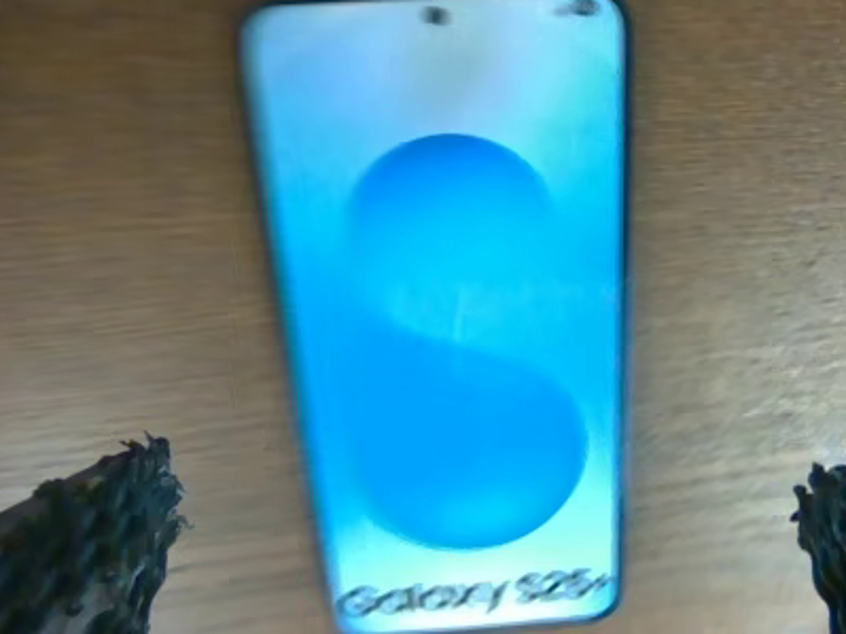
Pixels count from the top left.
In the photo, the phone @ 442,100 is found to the left of the gripper.
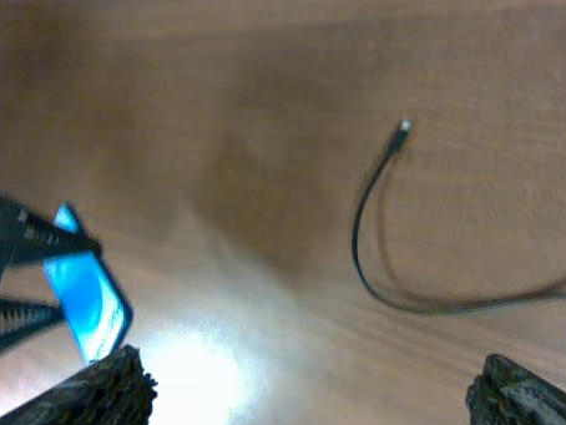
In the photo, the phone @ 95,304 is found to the left of the gripper.
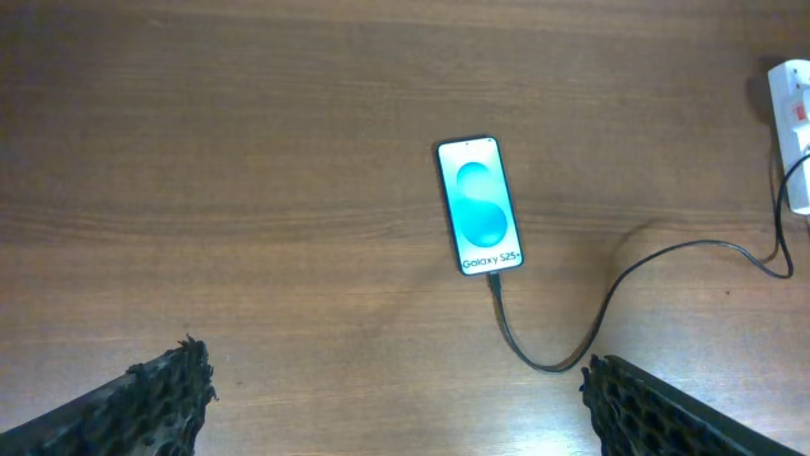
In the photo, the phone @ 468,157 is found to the right of the gripper.
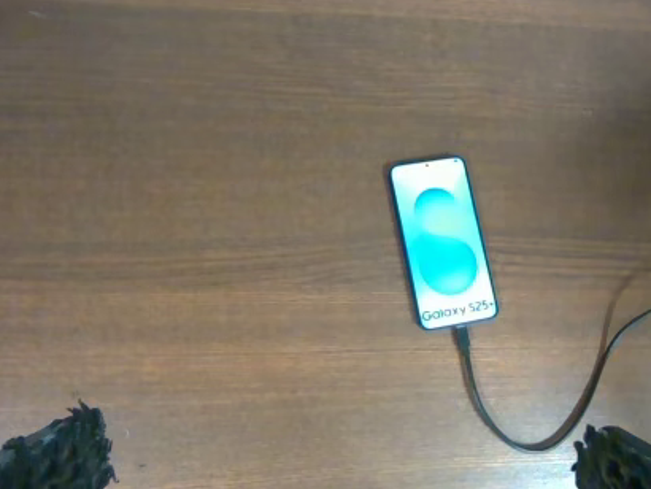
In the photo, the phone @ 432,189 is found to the right of the gripper.
